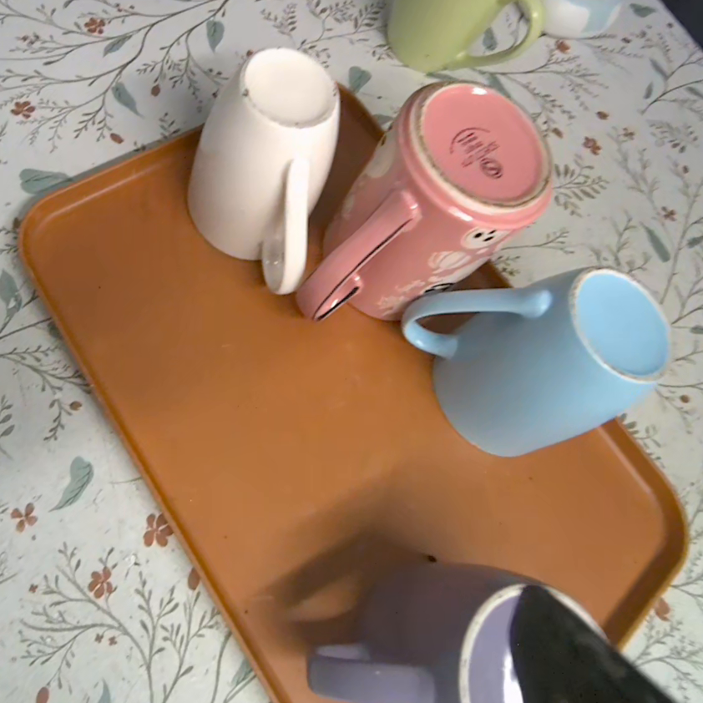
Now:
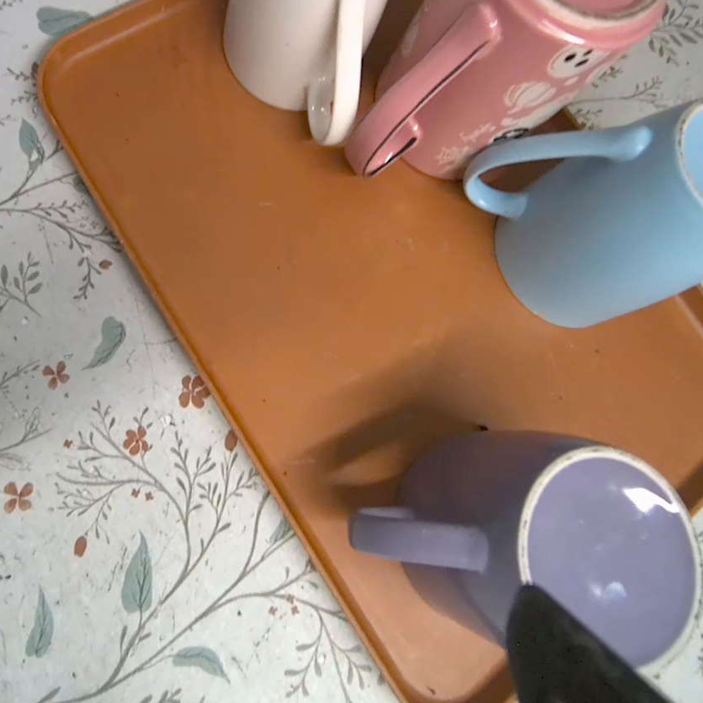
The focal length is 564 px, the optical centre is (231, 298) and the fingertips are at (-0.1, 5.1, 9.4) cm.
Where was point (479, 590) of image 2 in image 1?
out of view
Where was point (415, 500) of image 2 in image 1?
[370, 636]
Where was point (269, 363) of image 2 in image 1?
[230, 499]
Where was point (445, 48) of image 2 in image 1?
[376, 222]
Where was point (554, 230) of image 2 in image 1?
[482, 372]
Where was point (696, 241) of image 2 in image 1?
[597, 388]
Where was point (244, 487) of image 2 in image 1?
[206, 627]
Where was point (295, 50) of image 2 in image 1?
[250, 216]
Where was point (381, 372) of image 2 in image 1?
[335, 505]
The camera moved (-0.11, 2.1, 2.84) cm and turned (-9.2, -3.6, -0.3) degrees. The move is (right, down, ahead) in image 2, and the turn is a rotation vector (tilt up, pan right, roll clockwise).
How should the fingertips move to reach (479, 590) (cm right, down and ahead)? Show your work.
Same point in image 1: out of view, so can't triangulate
Estimated depth ≈ 21.1 cm
Right of the camera ≈ 9.3 cm
Down from the camera ≈ 10.2 cm
From the fingertips = (right, down, depth) - fingertips = (9.3, 10.2, 21.1) - (-0.1, 5.1, 9.4) = (9.4, 5.1, 11.7) cm
Between the fingers? no
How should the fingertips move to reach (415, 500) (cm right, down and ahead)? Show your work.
Same point in image 1: (370, 636)
Lens distortion: small, but non-square pixels can throw off triangulation
Estimated depth ≈ 26.3 cm
Right of the camera ≈ 8.6 cm
Down from the camera ≈ 8.8 cm
From the fingertips = (right, down, depth) - fingertips = (8.6, 8.8, 26.3) - (-0.1, 5.1, 9.4) = (8.7, 3.7, 16.9) cm
Between the fingers? no
